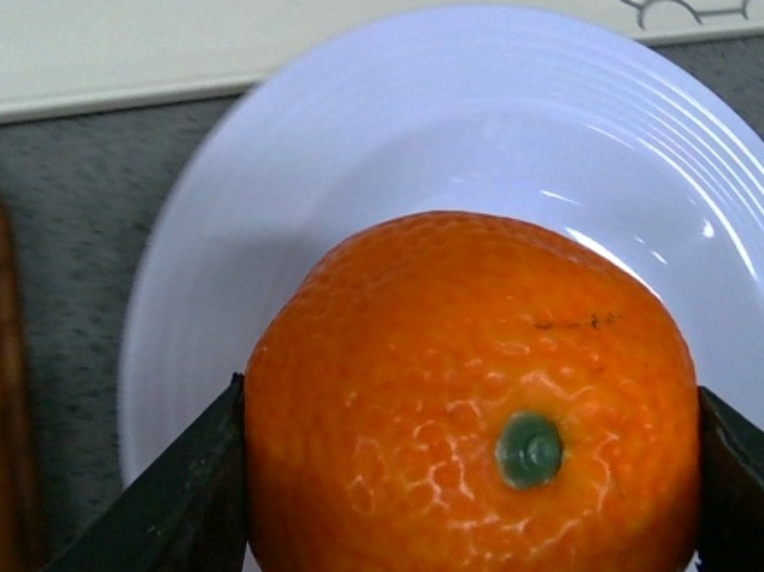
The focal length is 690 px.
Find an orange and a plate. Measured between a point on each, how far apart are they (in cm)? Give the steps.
Orange: pixel (445, 553), depth ≈ 7.6 cm
Plate: pixel (538, 116), depth ≈ 20.0 cm
Difference in the image plane ≈ 8.7 cm
Depth difference = 20.0 - 7.6 = 12.4 cm
Straight-line distance = √(difference in the image plane² + depth difference²) = √(8.7² + 12.4²) = 15.1 cm
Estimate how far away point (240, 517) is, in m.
0.086
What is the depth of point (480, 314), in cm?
8.2
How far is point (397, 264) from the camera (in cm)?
9.0
